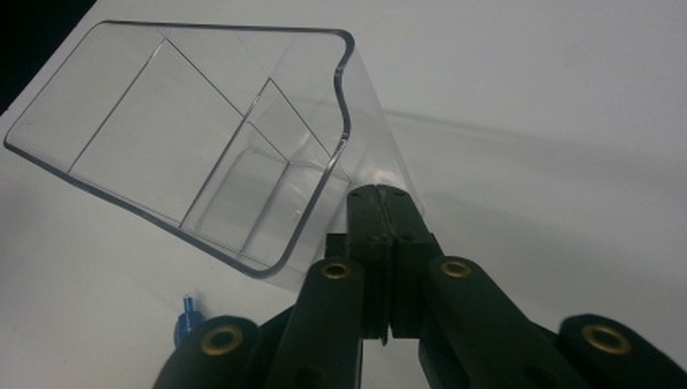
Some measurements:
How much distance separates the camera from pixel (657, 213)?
I'd estimate 13.2 cm.

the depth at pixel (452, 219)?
Depth: 16.0 cm.

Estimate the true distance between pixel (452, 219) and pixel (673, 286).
~7.8 cm

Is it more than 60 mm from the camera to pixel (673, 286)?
yes

